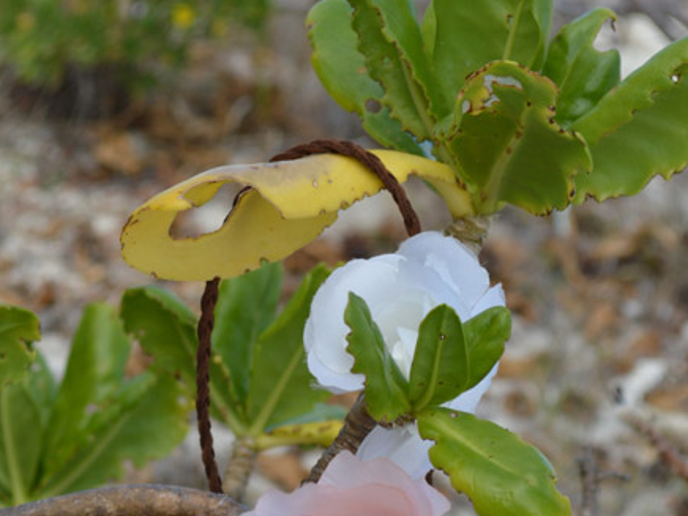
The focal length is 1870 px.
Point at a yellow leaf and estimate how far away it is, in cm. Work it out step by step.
Position in the image: (264, 212)
Edge pixels: (120, 250), (445, 168)
Apparent size = √((445 − 120)² + (250 − 168)²) = 335 px
True size ≈ 8.8 cm
Distance from the camera = focal length × true size / apparent size = 1870 × 8.8 / 335 = 49.1 cm
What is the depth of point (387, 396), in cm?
48.6
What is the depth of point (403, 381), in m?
0.491
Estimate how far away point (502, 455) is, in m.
0.483
